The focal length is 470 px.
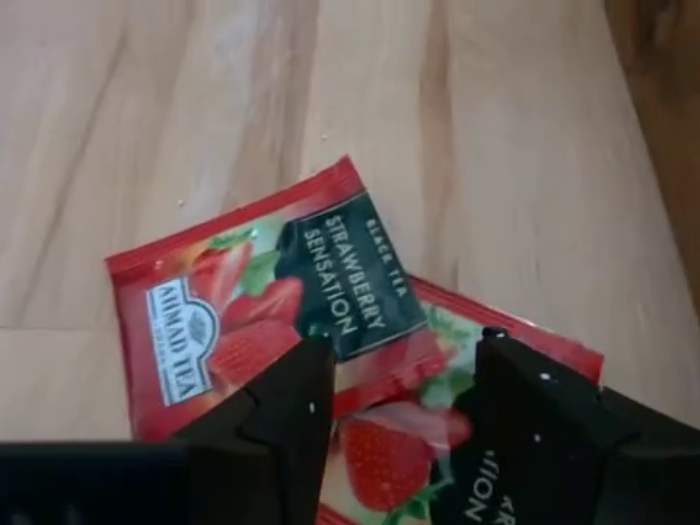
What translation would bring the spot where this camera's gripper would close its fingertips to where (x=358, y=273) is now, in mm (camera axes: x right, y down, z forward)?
(-11, -16, 16)

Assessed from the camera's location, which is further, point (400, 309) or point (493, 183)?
point (493, 183)

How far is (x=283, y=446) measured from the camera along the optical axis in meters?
0.062

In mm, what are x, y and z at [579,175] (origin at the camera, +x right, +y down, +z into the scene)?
(70, -26, 143)

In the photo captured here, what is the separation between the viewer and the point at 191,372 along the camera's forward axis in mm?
119

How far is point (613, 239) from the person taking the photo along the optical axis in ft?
0.440

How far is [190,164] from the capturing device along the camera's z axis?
0.496 ft

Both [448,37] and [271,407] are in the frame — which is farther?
[448,37]

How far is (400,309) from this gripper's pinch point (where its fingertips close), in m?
0.014

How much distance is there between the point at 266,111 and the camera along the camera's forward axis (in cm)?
15.8

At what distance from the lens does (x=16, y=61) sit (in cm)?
17.3

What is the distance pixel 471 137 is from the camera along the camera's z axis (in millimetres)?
150

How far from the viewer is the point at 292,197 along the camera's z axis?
140mm

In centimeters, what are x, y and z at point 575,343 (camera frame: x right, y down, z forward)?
(5.8, 2.1, 12.0)

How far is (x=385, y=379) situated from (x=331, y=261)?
34mm

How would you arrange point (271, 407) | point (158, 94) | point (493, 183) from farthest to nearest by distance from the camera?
1. point (158, 94)
2. point (493, 183)
3. point (271, 407)

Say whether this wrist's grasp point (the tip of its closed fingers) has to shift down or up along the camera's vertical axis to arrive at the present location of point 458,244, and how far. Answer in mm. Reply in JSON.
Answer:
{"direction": "up", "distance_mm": 24}

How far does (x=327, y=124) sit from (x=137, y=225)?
2.62 inches

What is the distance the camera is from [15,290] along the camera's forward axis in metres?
0.136

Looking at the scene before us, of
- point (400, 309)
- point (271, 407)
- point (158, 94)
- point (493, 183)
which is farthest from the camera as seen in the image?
point (158, 94)

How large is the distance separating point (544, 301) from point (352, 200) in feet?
0.197

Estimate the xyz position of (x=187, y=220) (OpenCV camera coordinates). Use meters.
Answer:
(-0.049, -0.012, 0.143)

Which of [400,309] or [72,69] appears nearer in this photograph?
[400,309]

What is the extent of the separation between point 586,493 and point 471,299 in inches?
2.59

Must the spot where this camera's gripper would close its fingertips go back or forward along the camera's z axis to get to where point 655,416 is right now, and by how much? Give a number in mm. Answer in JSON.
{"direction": "back", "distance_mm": 44}

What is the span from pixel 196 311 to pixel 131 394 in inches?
1.02

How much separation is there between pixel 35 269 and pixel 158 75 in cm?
7.7
